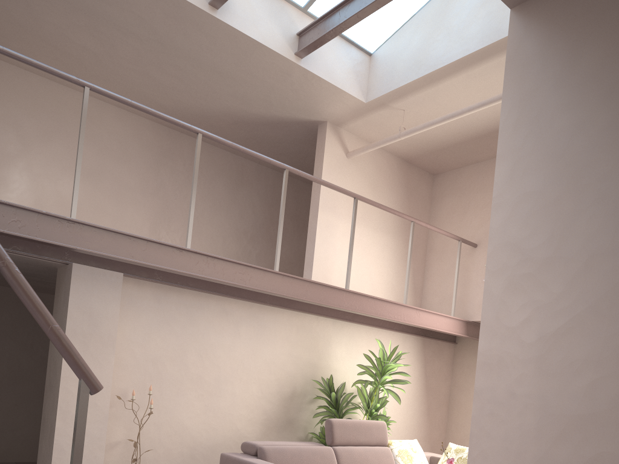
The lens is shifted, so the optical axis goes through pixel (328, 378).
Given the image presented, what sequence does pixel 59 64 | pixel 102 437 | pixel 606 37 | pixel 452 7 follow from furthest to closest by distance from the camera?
pixel 59 64 > pixel 452 7 > pixel 102 437 > pixel 606 37

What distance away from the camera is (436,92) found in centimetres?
543

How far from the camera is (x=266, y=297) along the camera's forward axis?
224 inches

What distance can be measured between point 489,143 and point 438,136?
0.61m

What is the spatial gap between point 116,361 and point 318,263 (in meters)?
2.57

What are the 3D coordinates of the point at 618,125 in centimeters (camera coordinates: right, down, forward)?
(61, -53, 114)

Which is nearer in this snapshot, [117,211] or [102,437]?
[102,437]

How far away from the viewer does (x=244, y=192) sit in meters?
7.56

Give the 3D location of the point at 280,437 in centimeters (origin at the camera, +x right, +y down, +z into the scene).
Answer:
(-51, 64, 594)

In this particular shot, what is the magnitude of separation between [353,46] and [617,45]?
17.1 feet

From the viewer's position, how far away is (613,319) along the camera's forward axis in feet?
3.66

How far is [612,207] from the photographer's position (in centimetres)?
114

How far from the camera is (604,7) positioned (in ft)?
3.90

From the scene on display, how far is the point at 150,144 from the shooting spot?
6.68 meters

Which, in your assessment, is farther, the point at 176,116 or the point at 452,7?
the point at 176,116

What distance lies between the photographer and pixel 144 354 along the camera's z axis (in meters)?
4.91

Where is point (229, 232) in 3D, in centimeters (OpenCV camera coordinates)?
(-134, -198, 744)

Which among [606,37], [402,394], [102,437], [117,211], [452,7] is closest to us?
[606,37]

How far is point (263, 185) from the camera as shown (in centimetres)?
775

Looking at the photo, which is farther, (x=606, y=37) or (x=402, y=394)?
(x=402, y=394)

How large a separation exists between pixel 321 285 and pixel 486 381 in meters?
4.07

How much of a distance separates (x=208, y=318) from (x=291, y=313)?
1.00 m

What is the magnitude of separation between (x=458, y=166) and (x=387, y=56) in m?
1.96
